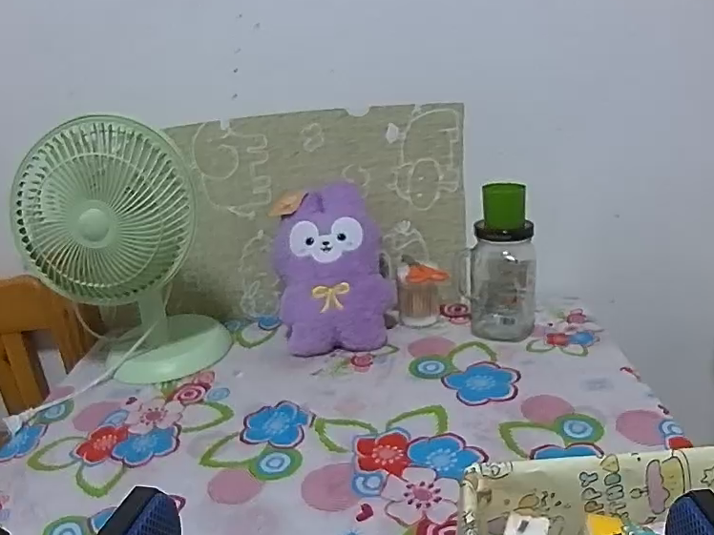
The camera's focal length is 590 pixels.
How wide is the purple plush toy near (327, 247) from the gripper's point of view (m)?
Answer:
0.126 meters.
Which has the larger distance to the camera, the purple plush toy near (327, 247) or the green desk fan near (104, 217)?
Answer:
The purple plush toy.
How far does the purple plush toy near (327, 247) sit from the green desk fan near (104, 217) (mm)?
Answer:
273 millimeters.
